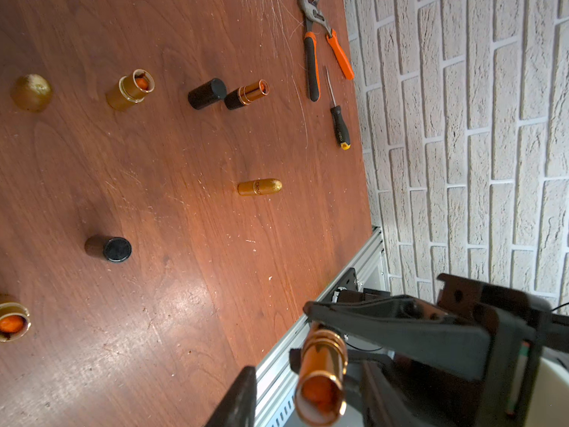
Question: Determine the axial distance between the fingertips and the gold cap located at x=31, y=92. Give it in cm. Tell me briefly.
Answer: The gold cap located at x=31, y=92: 13.5 cm.

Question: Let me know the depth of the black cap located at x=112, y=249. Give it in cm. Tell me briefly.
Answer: About 20.3 cm.

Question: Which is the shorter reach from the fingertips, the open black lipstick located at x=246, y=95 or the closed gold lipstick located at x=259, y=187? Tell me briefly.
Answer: The closed gold lipstick, it's closer.

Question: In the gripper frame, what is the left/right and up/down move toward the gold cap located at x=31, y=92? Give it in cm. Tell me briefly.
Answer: It's 19.4 cm left and 8.7 cm up.

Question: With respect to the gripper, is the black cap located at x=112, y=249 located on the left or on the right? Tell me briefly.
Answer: That's left.

